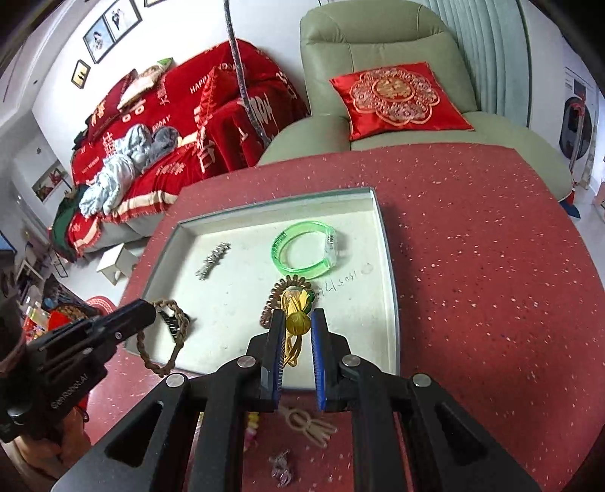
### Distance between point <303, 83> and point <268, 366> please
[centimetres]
Around 153.5 centimetres

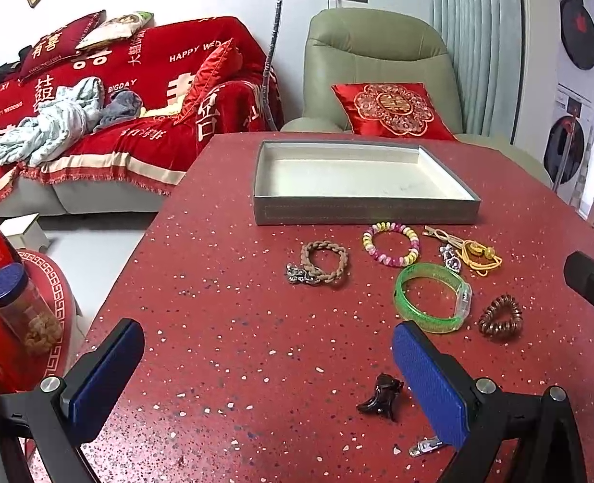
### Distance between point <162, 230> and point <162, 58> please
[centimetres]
Around 148.4 centimetres

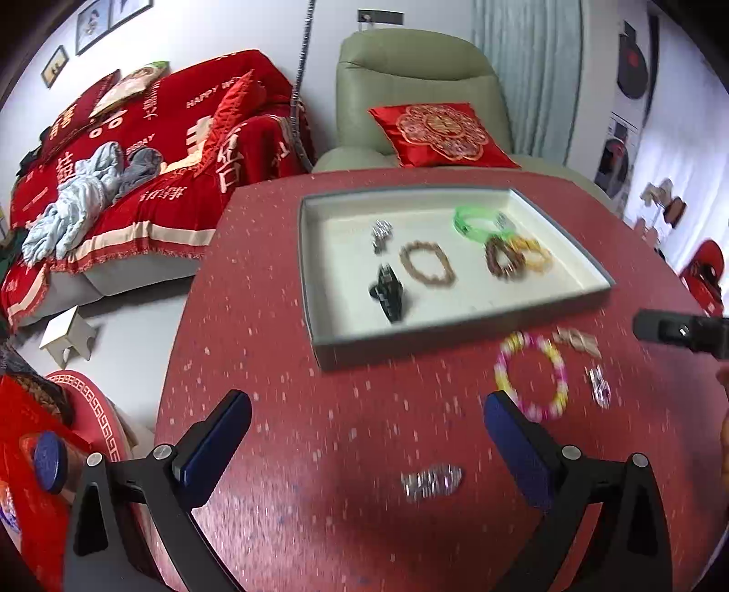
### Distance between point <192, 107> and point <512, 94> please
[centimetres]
Around 153.7 centimetres

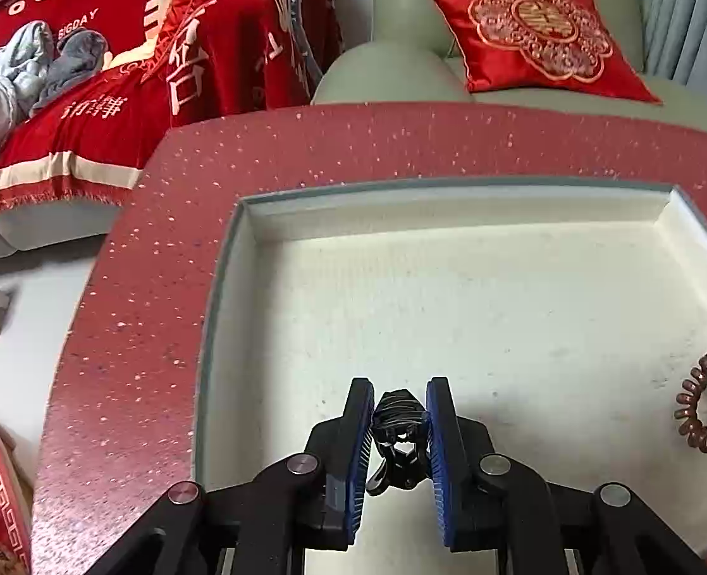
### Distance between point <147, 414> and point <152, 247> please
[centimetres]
Around 12.1 centimetres

